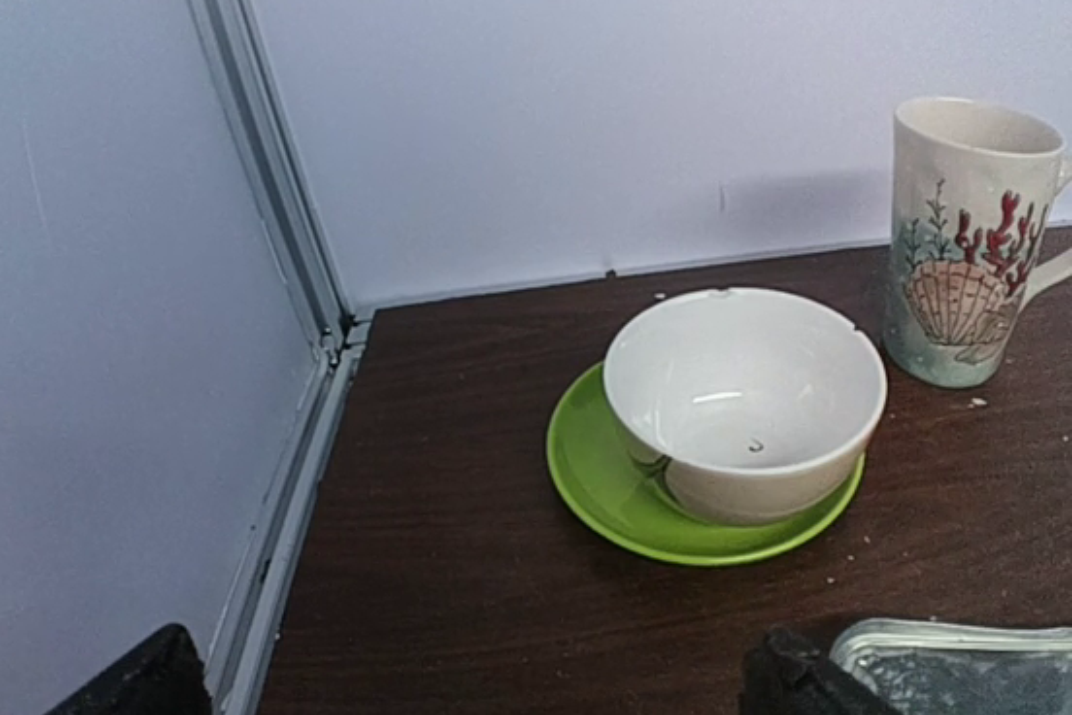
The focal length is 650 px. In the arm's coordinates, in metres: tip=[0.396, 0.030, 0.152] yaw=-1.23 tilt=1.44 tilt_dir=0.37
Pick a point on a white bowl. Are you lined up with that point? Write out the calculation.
White bowl: pixel (750, 391)
Going straight down, the gripper lands: below the image
Offset right in the image ~ 0.113 m
Offset up in the image ~ 0.184 m
Image right, in the arm's axes = (cos(yaw), sin(yaw)) = (cos(-1.23), sin(-1.23)) = (0.334, -0.942)
Image up, in the arm's axes = (-sin(yaw), cos(yaw)) = (0.942, 0.334)
Move = offset right * image right + offset up * image up = 0.113 * (0.334, -0.942) + 0.184 * (0.942, 0.334) = (0.211, -0.045) m
Target = tip + move = (0.396, 0.030) + (0.211, -0.045) = (0.607, -0.015) m
Distance to move = sqrt(0.211**2 + (-0.045)**2) = 0.216 m
Lined up (within 0.02 m)? 0.216 >= 0.02, so no
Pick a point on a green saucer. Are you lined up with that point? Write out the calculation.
Green saucer: pixel (603, 488)
Going straight down, the gripper lands: below the image
Offset right in the image ~ 0.035 m
Offset up in the image ~ 0.154 m
Image right, in the arm's axes = (cos(yaw), sin(yaw)) = (cos(-1.23), sin(-1.23)) = (0.334, -0.942)
Image up, in the arm's axes = (-sin(yaw), cos(yaw)) = (0.942, 0.334)
Move = offset right * image right + offset up * image up = 0.035 * (0.334, -0.942) + 0.154 * (0.942, 0.334) = (0.157, 0.018) m
Target = tip + move = (0.396, 0.030) + (0.157, 0.018) = (0.553, 0.048) m
Distance to move = sqrt(0.157**2 + 0.018**2) = 0.158 m
Lined up (within 0.02 m)? 0.158 >= 0.02, so no
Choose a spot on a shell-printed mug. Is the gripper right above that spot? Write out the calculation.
Shell-printed mug: pixel (983, 170)
Going straight down, the gripper lands: below the image
Offset right in the image ~ 0.228 m
Offset up in the image ~ 0.177 m
Image right, in the arm's axes = (cos(yaw), sin(yaw)) = (cos(-1.23), sin(-1.23)) = (0.334, -0.942)
Image up, in the arm's axes = (-sin(yaw), cos(yaw)) = (0.942, 0.334)
Move = offset right * image right + offset up * image up = 0.228 * (0.334, -0.942) + 0.177 * (0.942, 0.334) = (0.243, -0.156) m
Target = tip + move = (0.396, 0.030) + (0.243, -0.156) = (0.639, -0.126) m
Distance to move = sqrt(0.243**2 + (-0.156)**2) = 0.289 m
Lined up (within 0.02 m)? 0.289 >= 0.02, so no
